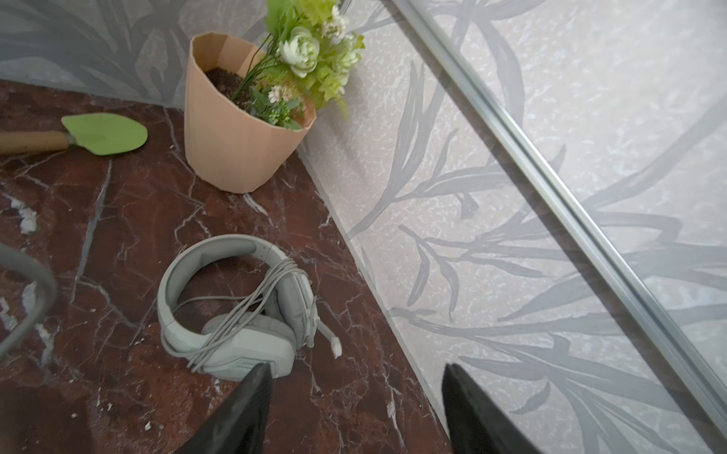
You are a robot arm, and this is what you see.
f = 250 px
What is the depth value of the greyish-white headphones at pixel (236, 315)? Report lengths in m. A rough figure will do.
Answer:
0.30
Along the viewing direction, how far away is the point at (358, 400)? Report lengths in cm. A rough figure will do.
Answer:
44
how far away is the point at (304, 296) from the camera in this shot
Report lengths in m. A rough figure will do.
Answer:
0.36
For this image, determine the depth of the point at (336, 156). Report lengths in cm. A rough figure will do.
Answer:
66
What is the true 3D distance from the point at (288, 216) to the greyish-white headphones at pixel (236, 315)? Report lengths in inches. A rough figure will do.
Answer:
11
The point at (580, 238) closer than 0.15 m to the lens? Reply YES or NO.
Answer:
NO
